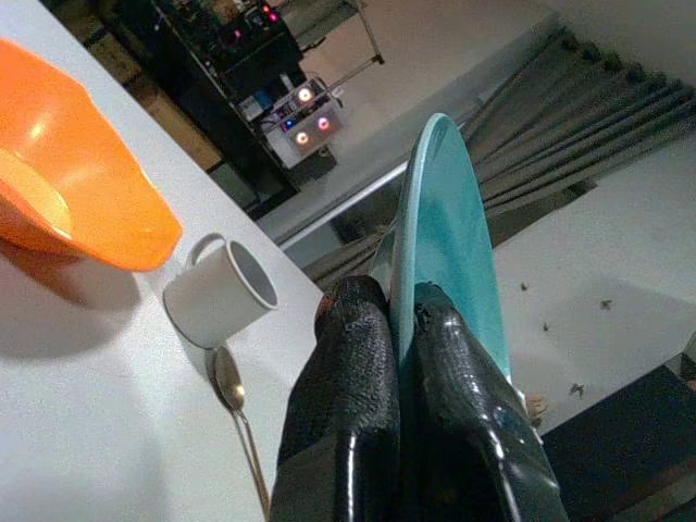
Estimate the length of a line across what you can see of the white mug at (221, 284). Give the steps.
True span ~ 10.1 cm
Opposite edges: (169, 318), (257, 261)
Span in pixels = sqrt((257 - 169)**2 + (318 - 261)**2) = 105 px
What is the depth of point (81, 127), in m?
0.34
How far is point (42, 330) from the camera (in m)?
0.25
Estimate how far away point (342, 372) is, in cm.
6.3
